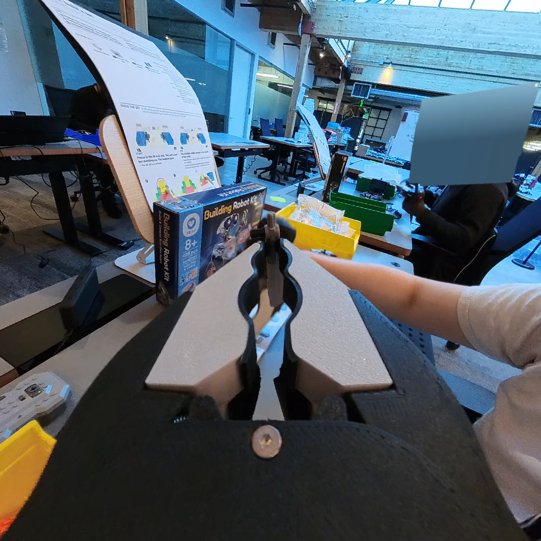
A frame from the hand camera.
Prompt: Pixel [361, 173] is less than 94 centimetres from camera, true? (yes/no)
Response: no

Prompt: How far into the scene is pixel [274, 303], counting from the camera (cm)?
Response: Maybe 15.6 centimetres.

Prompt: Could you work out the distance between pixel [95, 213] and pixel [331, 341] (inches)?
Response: It's about 95.2 inches.

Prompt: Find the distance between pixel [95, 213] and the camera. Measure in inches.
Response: 78.5 inches or so.

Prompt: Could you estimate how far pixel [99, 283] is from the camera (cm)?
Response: I'd say 57.2 centimetres.

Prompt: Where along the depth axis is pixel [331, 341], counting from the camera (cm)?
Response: Close to 7.6 centimetres.

